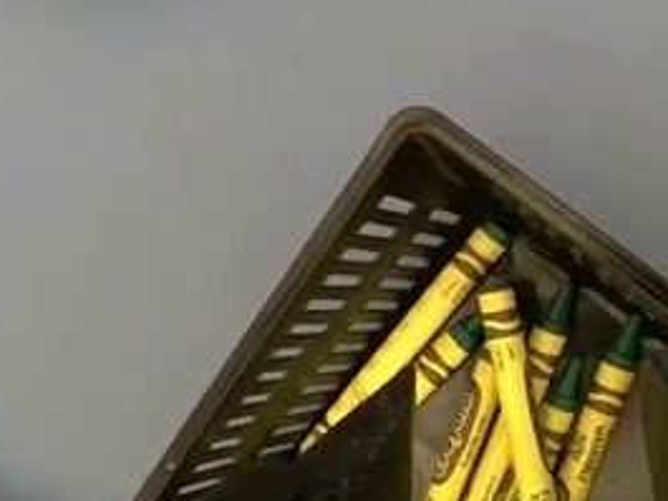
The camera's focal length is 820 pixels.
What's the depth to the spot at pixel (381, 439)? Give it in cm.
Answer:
Depth: 7.8 cm.
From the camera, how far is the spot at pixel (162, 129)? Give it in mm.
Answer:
It's 247 mm away.
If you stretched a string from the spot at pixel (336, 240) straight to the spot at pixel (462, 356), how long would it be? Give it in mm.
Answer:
Close to 53 mm.
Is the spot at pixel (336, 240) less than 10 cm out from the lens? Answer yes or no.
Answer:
No
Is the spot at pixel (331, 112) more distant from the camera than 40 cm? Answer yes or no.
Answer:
No
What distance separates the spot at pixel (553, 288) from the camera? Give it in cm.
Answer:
19.4 cm.
